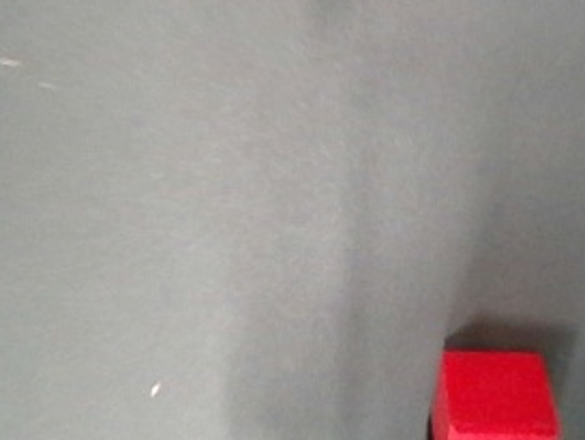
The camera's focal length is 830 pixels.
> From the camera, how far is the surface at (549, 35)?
about 23.1 cm
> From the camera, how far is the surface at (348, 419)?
about 31.4 cm
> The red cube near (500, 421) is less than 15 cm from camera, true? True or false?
false
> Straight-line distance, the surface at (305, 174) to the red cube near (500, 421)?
about 9.9 cm
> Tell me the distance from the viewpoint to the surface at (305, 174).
about 26.5 cm
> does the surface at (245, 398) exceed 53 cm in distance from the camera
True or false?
false
